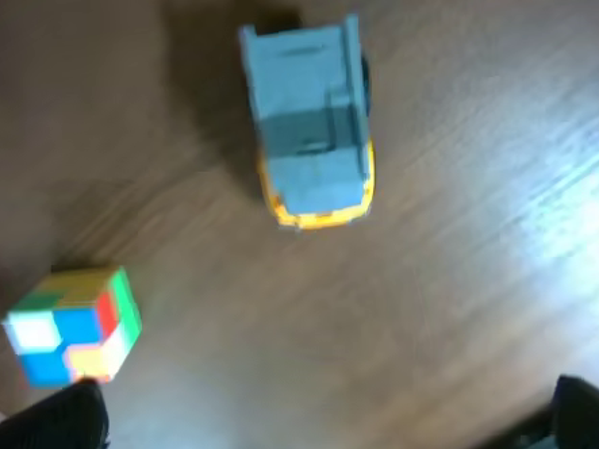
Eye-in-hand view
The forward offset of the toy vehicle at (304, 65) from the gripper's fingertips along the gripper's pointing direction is 13 cm.
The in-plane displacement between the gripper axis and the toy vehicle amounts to 1 cm to the left and 6 cm up.
